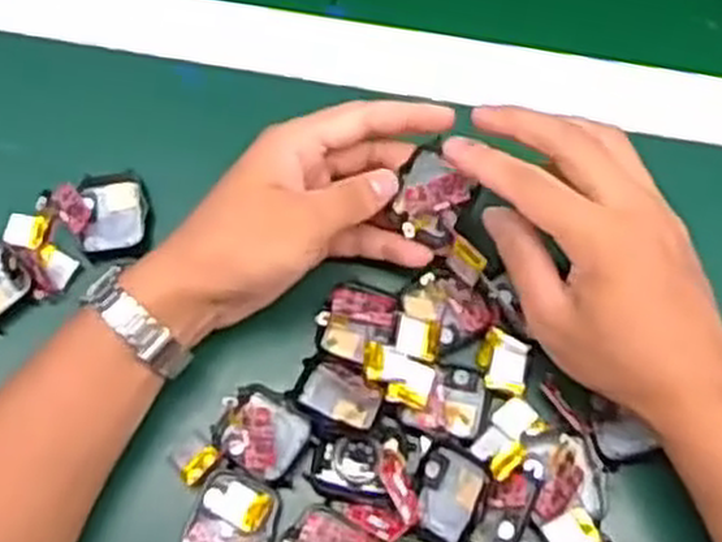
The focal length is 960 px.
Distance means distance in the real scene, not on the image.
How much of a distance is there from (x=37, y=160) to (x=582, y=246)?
30.7cm

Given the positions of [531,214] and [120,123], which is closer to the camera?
[531,214]

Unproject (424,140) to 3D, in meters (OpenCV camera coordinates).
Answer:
(0.030, -0.061, 0.449)

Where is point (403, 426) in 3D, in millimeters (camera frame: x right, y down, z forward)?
(20, 73, 459)

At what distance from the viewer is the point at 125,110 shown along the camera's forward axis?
558mm

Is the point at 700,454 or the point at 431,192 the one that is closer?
the point at 700,454

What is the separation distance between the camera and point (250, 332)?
47.0cm

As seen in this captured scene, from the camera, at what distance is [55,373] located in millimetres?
406

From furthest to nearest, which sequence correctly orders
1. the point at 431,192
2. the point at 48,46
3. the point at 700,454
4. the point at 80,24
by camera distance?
the point at 80,24
the point at 48,46
the point at 431,192
the point at 700,454

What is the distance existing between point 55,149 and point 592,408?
12.60 inches

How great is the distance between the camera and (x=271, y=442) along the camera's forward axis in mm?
455

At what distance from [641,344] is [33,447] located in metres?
0.254

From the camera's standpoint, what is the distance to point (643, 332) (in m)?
0.395

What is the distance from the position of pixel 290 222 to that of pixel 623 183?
143mm

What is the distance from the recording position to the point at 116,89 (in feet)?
1.828

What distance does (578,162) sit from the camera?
41.2cm

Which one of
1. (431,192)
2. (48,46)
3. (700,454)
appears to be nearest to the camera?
(700,454)

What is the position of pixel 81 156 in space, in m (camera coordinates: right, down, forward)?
(-0.160, -0.065, 0.542)

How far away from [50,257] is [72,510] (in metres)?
0.132

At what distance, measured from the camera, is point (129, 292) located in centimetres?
41.9

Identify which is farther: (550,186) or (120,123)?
(120,123)

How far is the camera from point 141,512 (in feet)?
1.469

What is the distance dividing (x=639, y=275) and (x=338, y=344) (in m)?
0.149
